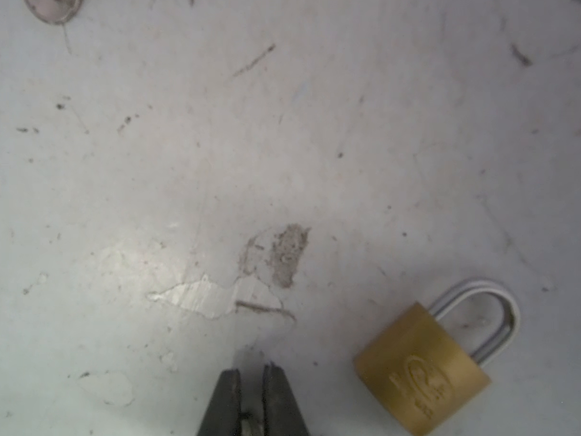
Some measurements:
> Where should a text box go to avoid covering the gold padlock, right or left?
left
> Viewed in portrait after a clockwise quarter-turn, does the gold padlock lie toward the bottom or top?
bottom
